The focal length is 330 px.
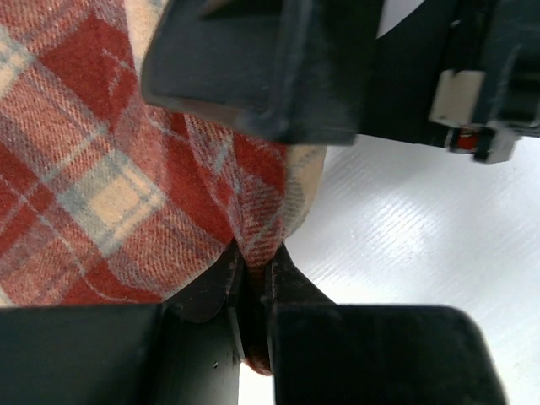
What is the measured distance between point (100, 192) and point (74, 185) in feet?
0.039

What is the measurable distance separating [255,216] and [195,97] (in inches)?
1.89

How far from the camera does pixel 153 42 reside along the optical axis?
75 millimetres

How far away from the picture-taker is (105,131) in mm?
139

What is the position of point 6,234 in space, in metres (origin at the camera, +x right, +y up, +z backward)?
(-0.120, -0.011, -0.145)

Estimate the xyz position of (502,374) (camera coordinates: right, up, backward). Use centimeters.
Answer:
(13.0, -9.4, -18.4)

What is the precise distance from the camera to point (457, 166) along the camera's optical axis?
173 mm

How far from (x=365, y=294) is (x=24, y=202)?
0.175 m

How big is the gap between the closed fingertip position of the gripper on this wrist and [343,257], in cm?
5.7

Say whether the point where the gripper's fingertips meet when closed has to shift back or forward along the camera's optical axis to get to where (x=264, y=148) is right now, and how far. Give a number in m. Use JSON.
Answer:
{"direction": "back", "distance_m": 0.043}

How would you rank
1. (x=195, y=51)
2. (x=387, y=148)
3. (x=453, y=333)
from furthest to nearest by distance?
(x=387, y=148) > (x=195, y=51) > (x=453, y=333)

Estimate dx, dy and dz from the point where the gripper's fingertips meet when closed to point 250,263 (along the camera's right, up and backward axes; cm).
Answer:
(-0.2, -0.2, 4.0)

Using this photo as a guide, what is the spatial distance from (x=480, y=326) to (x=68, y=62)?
242 millimetres

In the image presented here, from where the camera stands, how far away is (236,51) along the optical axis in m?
0.061

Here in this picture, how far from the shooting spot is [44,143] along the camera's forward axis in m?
0.139

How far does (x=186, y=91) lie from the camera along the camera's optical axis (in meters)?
0.069

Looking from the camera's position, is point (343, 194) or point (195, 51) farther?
point (343, 194)

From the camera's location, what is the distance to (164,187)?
143 mm

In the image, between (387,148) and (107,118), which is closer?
(107,118)

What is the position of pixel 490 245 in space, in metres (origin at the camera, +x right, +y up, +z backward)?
(0.119, -0.020, -0.177)

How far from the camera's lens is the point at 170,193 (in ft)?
0.468

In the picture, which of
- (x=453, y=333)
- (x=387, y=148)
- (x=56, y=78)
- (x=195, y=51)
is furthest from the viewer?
(x=387, y=148)

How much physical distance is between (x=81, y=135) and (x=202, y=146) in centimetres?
6.8

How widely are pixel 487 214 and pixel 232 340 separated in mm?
163

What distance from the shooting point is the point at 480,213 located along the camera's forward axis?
0.575 ft

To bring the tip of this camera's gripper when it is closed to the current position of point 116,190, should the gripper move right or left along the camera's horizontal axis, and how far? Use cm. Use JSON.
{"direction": "left", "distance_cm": 6.3}
